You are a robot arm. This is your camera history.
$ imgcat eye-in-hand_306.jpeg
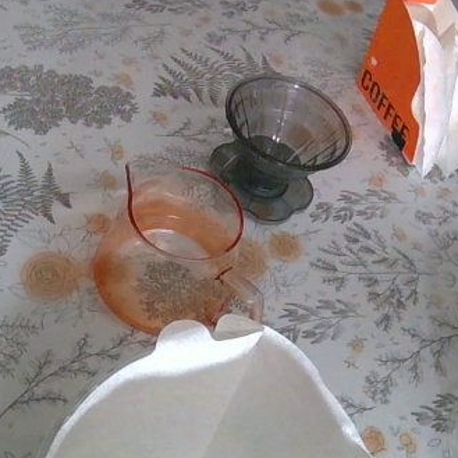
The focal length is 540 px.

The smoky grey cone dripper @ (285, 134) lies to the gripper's right.
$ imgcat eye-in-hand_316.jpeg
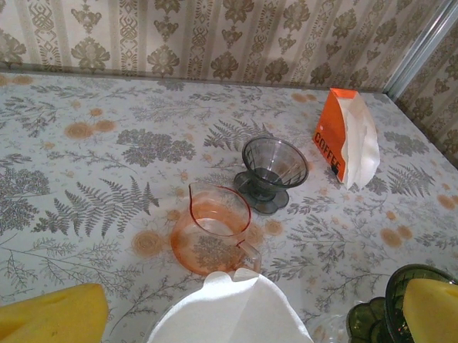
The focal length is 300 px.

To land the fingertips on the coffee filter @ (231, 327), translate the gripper 1.5 cm left, 11.2 cm down and 7.8 cm forward.
